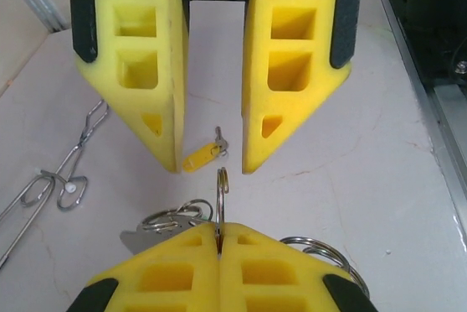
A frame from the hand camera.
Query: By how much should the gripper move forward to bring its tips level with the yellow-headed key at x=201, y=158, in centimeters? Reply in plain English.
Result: 24.7cm more.
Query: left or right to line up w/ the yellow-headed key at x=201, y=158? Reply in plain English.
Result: Left, judging by the image.
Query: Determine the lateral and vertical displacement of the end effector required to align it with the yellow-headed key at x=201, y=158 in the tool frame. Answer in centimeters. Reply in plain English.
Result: It's 2.0cm left and 12.8cm down.
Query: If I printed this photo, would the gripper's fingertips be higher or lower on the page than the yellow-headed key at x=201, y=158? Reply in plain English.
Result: In the photo, the gripper's fingertips appear lower than the yellow-headed key at x=201, y=158.
